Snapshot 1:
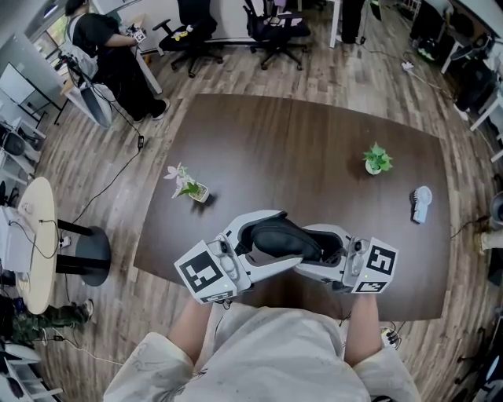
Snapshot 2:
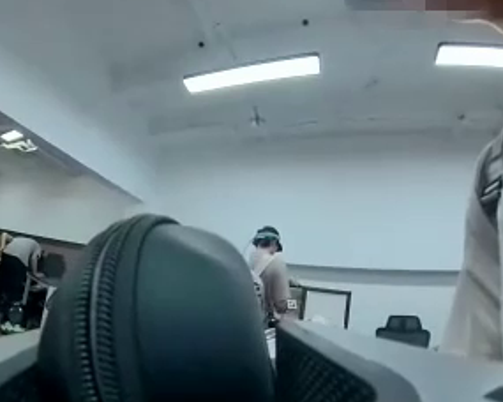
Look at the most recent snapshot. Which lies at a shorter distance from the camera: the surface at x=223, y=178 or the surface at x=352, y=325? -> the surface at x=352, y=325
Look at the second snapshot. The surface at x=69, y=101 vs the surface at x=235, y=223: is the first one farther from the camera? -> no
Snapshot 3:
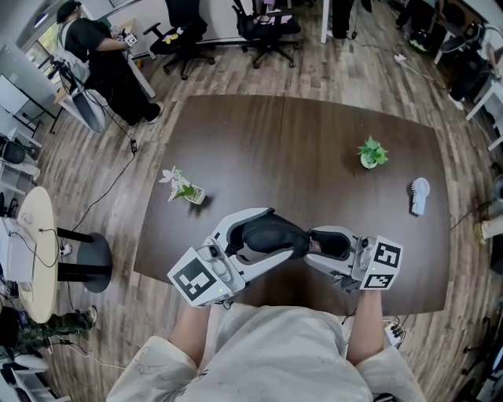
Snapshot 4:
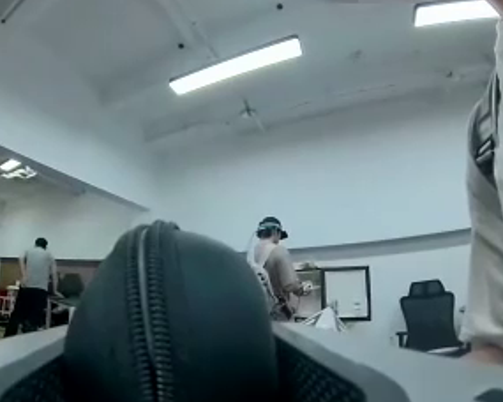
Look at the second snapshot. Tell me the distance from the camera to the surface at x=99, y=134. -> 8.8 feet
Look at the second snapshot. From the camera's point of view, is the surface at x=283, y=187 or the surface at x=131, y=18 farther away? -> the surface at x=283, y=187
